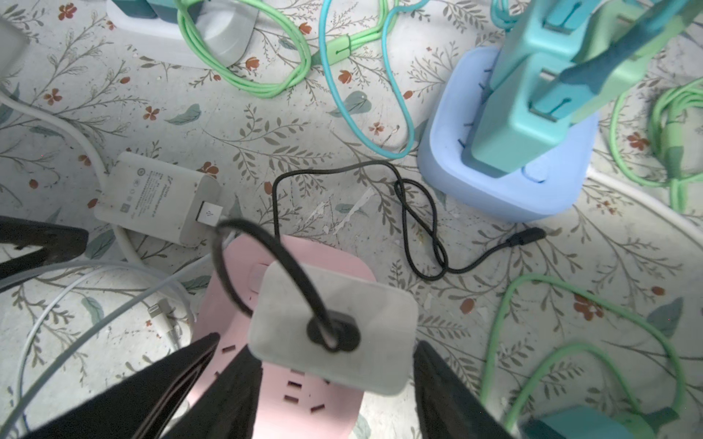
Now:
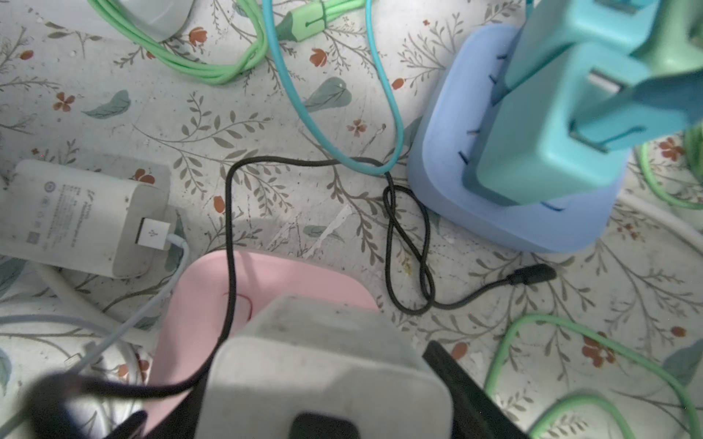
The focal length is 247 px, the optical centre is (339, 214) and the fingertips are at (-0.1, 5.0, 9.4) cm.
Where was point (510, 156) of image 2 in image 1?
[493, 131]
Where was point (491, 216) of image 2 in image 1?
[486, 186]
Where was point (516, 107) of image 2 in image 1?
[496, 100]
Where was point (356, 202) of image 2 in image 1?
[377, 185]
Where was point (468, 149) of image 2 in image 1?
[465, 137]
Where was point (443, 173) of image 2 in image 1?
[446, 155]
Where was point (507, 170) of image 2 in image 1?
[491, 142]
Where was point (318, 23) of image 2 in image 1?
[345, 51]
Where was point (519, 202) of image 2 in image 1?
[505, 171]
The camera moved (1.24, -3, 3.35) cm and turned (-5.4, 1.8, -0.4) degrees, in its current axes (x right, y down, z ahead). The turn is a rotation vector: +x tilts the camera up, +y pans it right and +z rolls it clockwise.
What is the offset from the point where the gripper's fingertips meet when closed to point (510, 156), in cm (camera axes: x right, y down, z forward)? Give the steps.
Same point in image 1: (493, 131)
Lens distortion: small
Without the rotation = (493, 131) rotated by (5.4, -1.8, 0.4) degrees = (488, 107)
Disparity in y = 107 - 156 = -49 px
Pixels from centre = 107 - 214 = -107 px
Depth = (focal length * move down - pixels from centre * move ahead) / disparity = (247 * (-3) - (-107) * 3.35) / (-49) = (-741 - (-358.45)) / (-49) = -382.55 / (-49) = 7.8 cm
Right of the camera ≈ 5.5 cm
Down from the camera ≈ -1.7 cm
Offset = (right, down, depth) - fingertips = (5.5, -1.7, 7.8) - (-0.1, 5.0, 9.4) = (5.6, -6.7, -1.6) cm
Between the fingers? no
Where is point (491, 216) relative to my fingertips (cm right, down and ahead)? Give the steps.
Same point in image 1: (486, 186)
Lens distortion: small
Without the rotation = (486, 186) rotated by (5.4, -1.8, 0.4) degrees = (478, 164)
Disparity in y = 164 - 216 = -52 px
Pixels from centre = 164 - 214 = -50 px
Depth = (focal length * move down - pixels from centre * move ahead) / disparity = (247 * (-3) - (-50) * 3.35) / (-52) = (-741 - (-167.5)) / (-52) = -573.5 / (-52) = 11.0 cm
Right of the camera = (x - centre x) * depth / focal length = (491 - 339) * 11.0 / 247 = 6.8 cm
Down from the camera = (y - centre y) * depth / focal length = (216 - 214) * 11.0 / 247 = 0.1 cm
Offset = (right, down, depth) - fingertips = (6.8, 0.1, 11.0) - (-0.1, 5.0, 9.4) = (6.9, -4.9, 1.6) cm
Between the fingers? no
